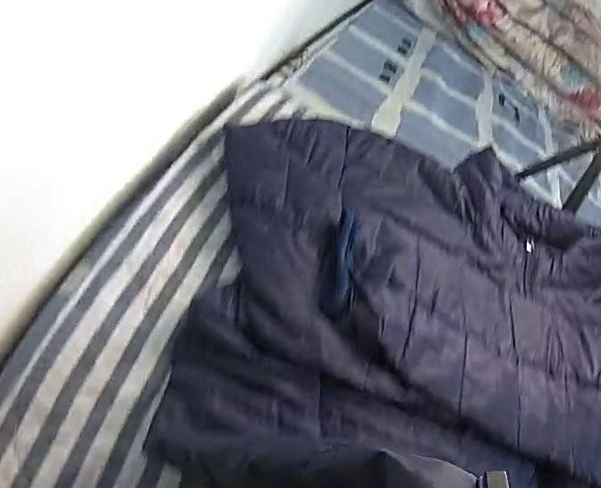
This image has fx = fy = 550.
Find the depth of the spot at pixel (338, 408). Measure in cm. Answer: It's roughly 34.8 centimeters from the lens.
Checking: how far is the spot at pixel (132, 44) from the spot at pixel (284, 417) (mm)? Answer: Roughly 234 millimeters.
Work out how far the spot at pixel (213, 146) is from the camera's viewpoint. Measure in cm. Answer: Roughly 50.8 centimeters from the viewpoint.
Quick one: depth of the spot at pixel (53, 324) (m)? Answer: I'd say 0.334 meters.
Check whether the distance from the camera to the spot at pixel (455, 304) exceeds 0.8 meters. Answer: No
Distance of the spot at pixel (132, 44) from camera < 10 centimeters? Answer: No
